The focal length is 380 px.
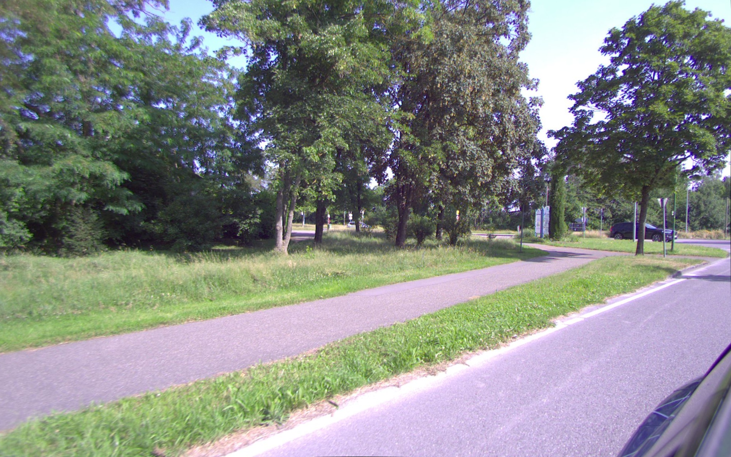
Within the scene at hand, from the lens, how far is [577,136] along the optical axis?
16.8m

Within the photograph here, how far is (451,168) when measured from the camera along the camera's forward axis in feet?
44.3

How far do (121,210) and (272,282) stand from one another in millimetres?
9262

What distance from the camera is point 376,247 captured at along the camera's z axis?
1886cm

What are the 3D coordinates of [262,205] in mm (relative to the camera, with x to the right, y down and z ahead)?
(-6001, -1077, 23031)

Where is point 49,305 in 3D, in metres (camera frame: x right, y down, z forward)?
(-4.71, 1.18, 5.72)

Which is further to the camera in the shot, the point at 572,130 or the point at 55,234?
the point at 572,130

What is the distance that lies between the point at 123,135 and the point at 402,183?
38.2ft

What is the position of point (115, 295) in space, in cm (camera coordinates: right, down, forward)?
(-414, 115, 638)

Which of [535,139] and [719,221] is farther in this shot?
[719,221]

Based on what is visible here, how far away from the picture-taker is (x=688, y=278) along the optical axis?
10891mm

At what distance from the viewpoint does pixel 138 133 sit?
15728 millimetres

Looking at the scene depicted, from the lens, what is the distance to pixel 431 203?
85.4 ft

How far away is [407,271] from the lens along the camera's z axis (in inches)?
449

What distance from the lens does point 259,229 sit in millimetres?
20322

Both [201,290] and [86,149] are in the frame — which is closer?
[201,290]

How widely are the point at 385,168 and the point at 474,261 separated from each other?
7.53 metres

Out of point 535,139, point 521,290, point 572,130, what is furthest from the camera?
point 572,130

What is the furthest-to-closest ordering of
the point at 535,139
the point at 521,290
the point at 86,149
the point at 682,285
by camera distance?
the point at 535,139, the point at 86,149, the point at 682,285, the point at 521,290

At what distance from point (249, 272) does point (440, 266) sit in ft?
21.7

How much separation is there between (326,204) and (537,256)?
973 centimetres

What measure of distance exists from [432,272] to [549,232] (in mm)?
23456

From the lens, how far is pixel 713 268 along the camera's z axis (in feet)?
43.7
